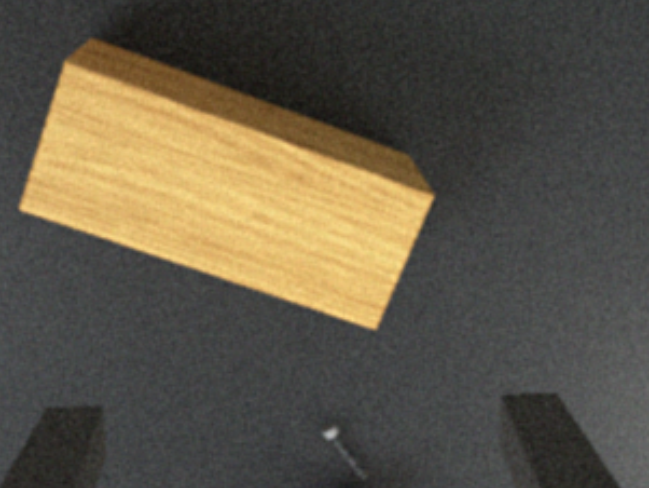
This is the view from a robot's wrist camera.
Is the block at <225, 184> more in the foreground than the bolt at <343, 448>? Return a boolean. True
Is pixel <587, 18> more in the foreground than pixel <149, 139>? Return a boolean. False
Report the depth value at pixel <458, 480>. About 486mm
I want to know how far pixel <139, 482> is from the camera. About 473mm
